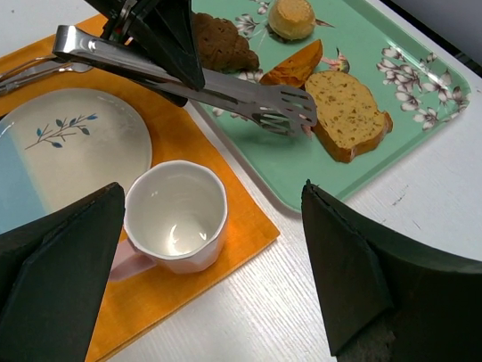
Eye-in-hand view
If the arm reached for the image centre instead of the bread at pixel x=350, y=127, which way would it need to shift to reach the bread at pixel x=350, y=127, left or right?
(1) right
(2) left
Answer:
(1) right
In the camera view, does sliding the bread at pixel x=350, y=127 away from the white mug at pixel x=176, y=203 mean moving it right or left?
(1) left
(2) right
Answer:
(2) right
